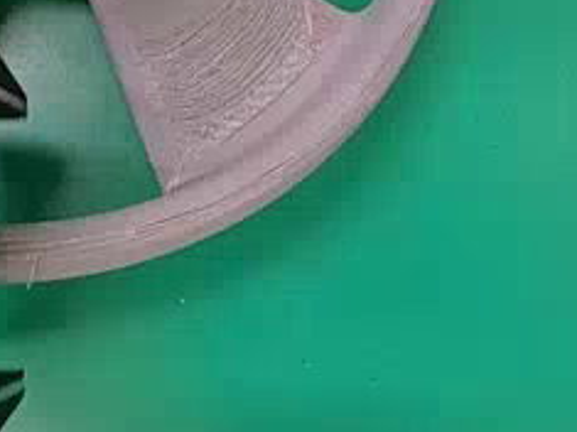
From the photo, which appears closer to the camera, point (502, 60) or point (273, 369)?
point (273, 369)

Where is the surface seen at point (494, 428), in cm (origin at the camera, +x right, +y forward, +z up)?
(9.8, 25.2, -10.1)

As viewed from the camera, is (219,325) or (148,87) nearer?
(148,87)

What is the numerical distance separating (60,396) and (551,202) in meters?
0.249

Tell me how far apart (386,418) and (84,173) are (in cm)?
17.9

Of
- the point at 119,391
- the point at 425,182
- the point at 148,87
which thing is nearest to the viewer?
the point at 148,87

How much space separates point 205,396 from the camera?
0.233 metres

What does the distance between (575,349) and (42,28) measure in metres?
0.295

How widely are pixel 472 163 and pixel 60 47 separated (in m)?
0.201

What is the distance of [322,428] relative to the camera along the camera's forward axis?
0.239m

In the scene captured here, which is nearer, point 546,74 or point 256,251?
point 256,251

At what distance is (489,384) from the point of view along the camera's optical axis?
25.4 cm

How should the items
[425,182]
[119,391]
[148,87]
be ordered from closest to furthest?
1. [148,87]
2. [119,391]
3. [425,182]

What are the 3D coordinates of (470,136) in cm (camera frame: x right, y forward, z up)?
(8.8, 26.5, 3.8)

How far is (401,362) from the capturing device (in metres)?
0.248

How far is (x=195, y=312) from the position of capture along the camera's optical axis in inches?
9.27

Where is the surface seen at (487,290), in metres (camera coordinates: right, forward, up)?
(0.095, 0.259, -0.036)

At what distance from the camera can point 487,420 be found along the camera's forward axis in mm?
252

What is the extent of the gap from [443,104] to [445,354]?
120 mm

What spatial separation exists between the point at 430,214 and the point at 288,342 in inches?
3.59

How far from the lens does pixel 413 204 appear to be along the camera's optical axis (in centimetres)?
25.7

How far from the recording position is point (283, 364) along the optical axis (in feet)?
0.785

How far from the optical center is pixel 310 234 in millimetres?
248
